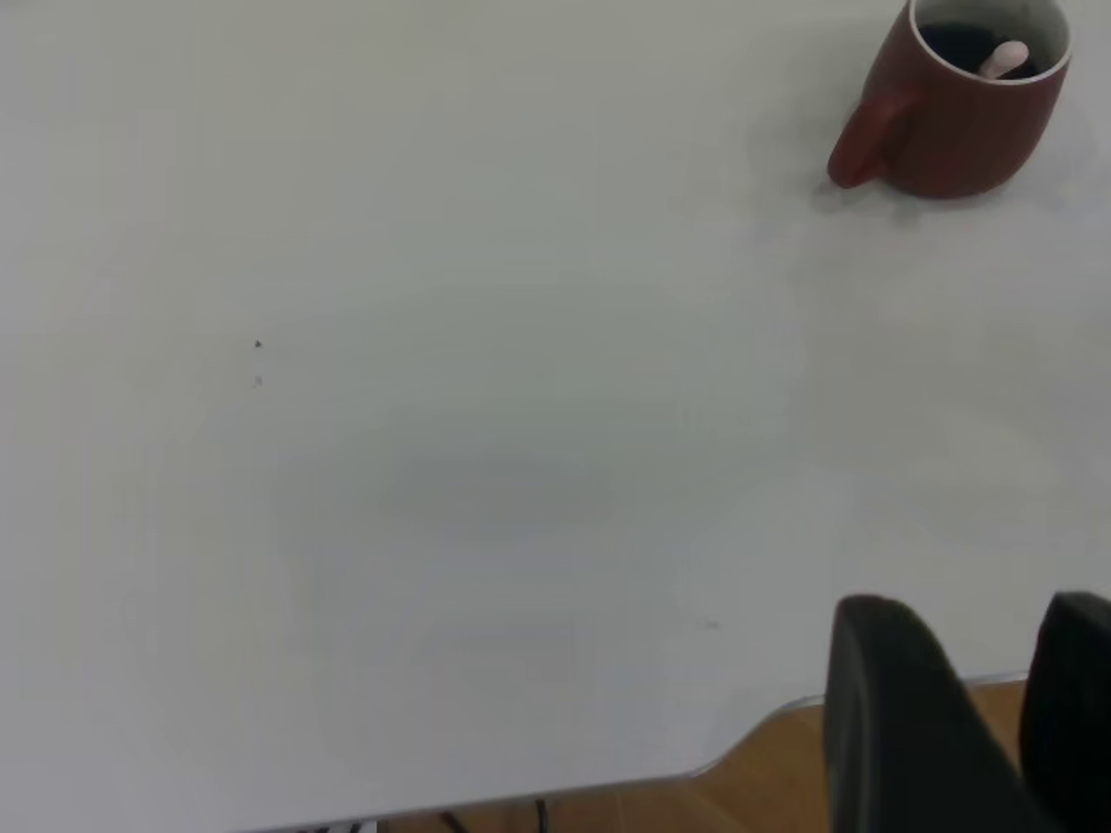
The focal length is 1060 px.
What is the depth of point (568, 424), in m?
0.511
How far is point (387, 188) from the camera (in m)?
0.574
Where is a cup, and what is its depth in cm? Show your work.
Location: (964, 108)
Edge pixels: (874, 59), (1040, 136)
Span in pixels = sqrt((1040 - 874)^2 + (136 - 59)^2) = 183 px
True span ≈ 8.8 cm
Distance from the camera = focal length * true span / span in pixels = 1060 * 8.8 / 183 = 51.0 cm
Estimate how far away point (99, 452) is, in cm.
50.6
